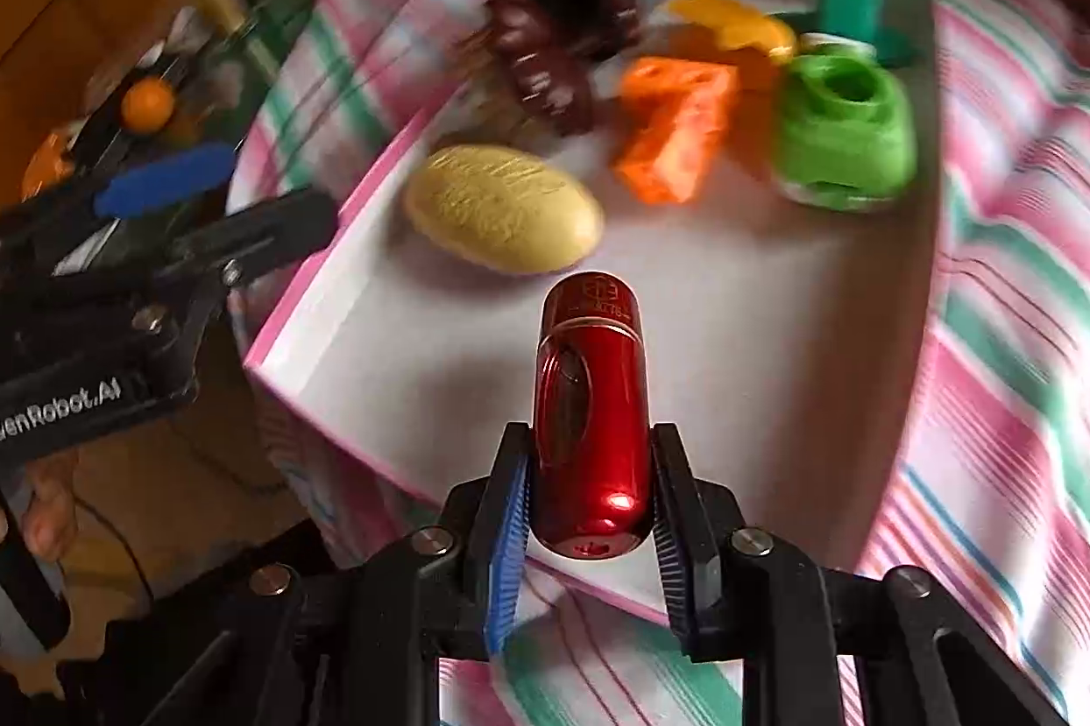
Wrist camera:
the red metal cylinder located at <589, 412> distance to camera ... 10.8 cm
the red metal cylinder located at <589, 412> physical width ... 2.5 cm
